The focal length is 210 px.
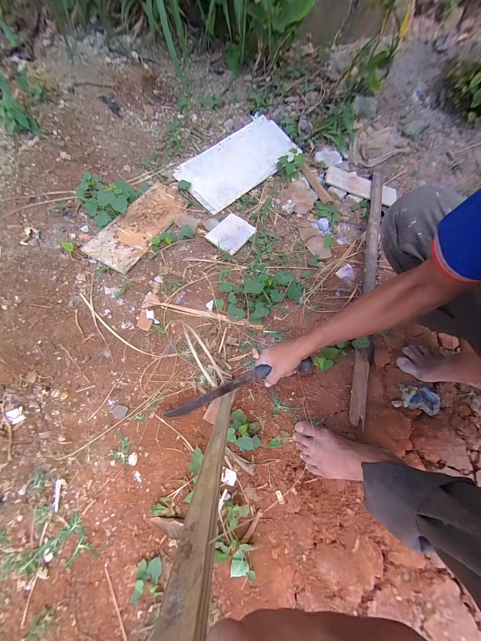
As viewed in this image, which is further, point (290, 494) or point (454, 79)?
point (454, 79)

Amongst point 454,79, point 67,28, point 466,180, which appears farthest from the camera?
point 454,79

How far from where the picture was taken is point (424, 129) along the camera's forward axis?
3.590 ft

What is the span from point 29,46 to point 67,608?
1.828m

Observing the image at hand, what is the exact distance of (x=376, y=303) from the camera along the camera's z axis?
0.386 metres

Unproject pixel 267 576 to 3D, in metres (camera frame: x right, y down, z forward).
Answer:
(0.056, 0.535, 0.438)

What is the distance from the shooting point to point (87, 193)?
26.72 inches

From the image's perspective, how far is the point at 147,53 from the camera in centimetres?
83.1

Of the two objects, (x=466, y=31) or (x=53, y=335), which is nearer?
(x=53, y=335)

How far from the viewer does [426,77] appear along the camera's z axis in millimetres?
1174

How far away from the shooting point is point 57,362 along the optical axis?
1.748 ft

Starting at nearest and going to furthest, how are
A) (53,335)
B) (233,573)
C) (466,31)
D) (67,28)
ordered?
(233,573) < (53,335) < (67,28) < (466,31)

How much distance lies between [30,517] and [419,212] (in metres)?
1.007

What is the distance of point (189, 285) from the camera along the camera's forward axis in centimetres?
66.4

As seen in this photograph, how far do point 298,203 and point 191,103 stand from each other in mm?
605

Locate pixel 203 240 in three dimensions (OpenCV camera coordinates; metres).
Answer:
(-0.127, -0.276, 0.728)

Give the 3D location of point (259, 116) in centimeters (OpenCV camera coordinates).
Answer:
(8.6, -92.4, 95.1)

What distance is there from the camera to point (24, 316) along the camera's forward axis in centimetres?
53.5

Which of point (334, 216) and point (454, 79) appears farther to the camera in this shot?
point (454, 79)

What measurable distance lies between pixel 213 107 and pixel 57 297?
0.990 meters

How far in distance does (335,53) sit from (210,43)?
0.834m

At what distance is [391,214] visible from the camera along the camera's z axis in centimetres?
42.7

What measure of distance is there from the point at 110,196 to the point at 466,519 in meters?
0.964
